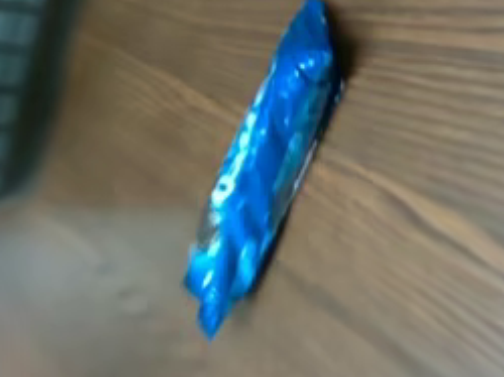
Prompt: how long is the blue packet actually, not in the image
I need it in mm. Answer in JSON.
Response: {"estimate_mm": 183}

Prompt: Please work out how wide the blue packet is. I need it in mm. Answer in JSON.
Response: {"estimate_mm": 43}

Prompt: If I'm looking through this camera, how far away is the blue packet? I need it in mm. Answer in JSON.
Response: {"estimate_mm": 342}

